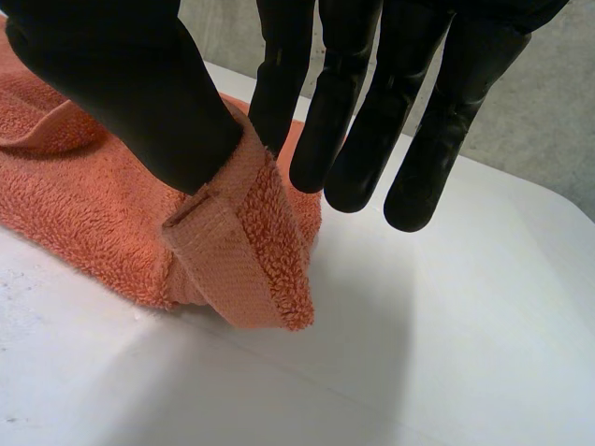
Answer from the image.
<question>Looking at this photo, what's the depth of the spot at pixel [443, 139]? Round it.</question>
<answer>5 inches.</answer>
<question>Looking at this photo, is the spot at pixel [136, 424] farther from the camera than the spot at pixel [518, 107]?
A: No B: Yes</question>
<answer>A</answer>
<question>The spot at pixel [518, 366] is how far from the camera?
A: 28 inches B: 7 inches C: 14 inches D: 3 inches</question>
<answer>B</answer>
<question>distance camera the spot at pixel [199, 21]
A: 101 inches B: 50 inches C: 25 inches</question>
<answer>C</answer>
